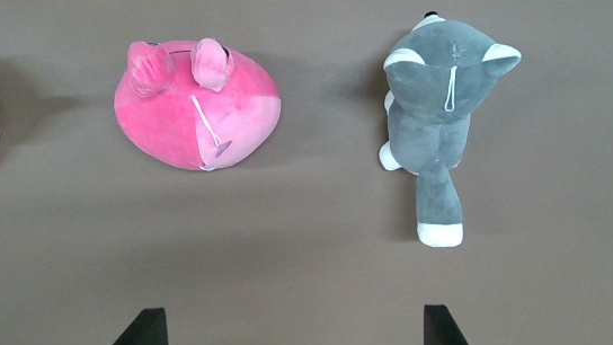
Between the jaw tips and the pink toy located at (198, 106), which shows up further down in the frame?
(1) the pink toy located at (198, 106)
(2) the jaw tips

(2)

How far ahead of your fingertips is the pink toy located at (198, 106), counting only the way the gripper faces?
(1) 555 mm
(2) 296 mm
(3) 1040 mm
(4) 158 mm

(2)

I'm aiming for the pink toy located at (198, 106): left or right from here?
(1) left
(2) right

(1)

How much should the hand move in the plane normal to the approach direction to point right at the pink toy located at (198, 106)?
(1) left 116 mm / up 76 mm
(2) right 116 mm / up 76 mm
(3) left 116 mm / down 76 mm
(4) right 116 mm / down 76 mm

(1)

